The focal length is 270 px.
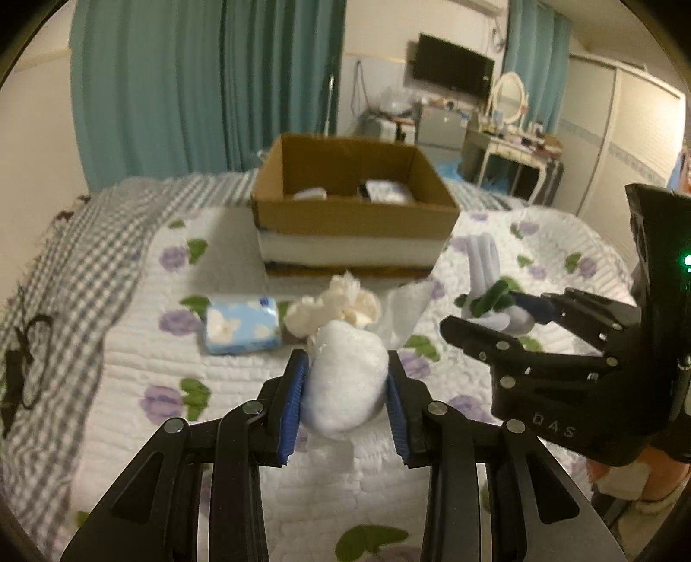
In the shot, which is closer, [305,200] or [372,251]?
[305,200]

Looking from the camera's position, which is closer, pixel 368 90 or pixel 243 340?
pixel 243 340

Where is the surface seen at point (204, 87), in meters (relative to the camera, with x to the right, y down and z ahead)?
(-0.802, -1.189, 1.062)

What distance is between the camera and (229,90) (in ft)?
4.306

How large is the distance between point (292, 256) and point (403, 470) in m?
0.220

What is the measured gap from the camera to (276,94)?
1.456m

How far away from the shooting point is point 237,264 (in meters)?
0.294

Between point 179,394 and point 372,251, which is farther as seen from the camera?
point 372,251

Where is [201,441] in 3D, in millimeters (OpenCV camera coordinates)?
(-42, 45, 62)

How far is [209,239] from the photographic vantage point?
1.010 feet

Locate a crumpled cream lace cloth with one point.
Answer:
(341,305)

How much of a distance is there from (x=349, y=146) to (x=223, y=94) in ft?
5.602

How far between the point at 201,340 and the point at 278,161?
23.4 cm

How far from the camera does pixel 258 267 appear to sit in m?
0.296

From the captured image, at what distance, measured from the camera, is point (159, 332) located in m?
0.213

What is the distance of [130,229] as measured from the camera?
0.957ft

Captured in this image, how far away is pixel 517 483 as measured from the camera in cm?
4.3

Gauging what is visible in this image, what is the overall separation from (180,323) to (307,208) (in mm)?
166
